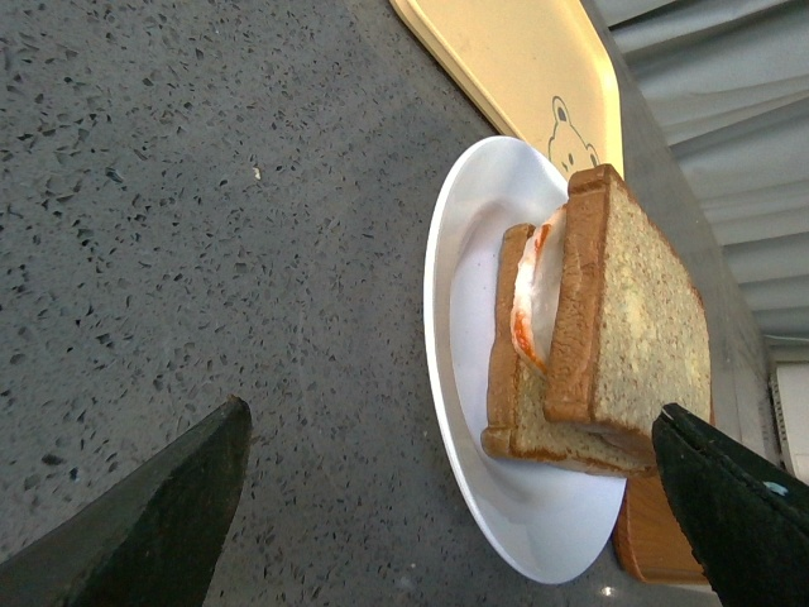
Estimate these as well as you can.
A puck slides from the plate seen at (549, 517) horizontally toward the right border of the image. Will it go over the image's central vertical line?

no

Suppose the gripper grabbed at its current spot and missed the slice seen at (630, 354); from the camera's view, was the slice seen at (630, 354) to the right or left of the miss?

right

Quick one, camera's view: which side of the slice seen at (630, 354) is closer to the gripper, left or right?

left

